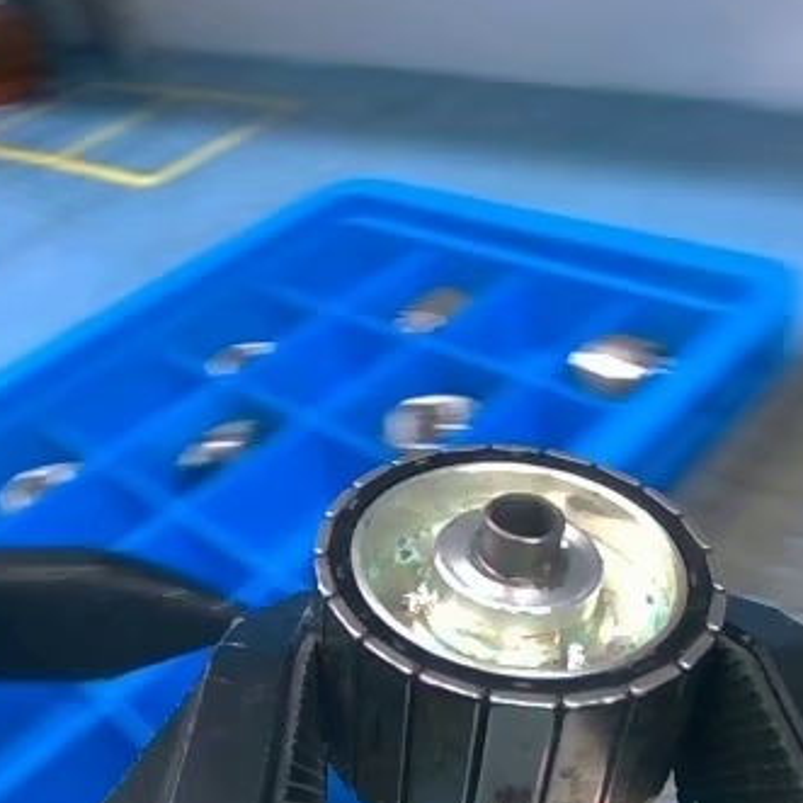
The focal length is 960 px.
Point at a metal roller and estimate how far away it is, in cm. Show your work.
Pixel: (503, 644)
Edge pixels: (321, 655), (704, 655)
Apparent size = 704 − 321 = 383 px
Real size ≈ 3.2 cm
Distance = focal length × real size / apparent size = 960 × 3.2 / 383 = 8.0 cm
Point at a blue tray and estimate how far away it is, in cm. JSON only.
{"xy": [345, 241], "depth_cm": 46.5}
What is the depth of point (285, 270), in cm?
44.5
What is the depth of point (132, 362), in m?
0.403
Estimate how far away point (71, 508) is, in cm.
34.5
